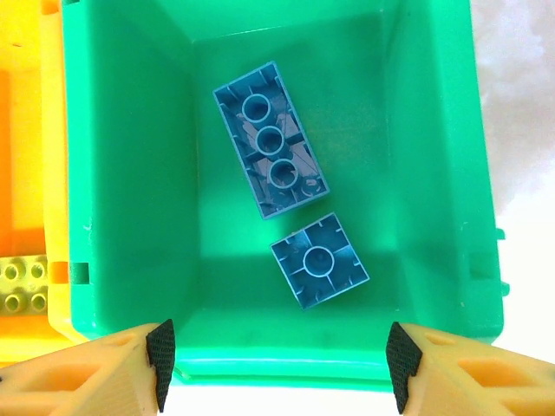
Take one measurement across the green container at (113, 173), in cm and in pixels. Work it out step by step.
True span ≈ 11.8 cm
Opposite edges: (68, 191), (490, 191)
Span in the image = 490 − 68 = 422 px
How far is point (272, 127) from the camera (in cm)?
14.7
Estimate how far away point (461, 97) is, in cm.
8.5
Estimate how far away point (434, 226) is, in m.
0.104
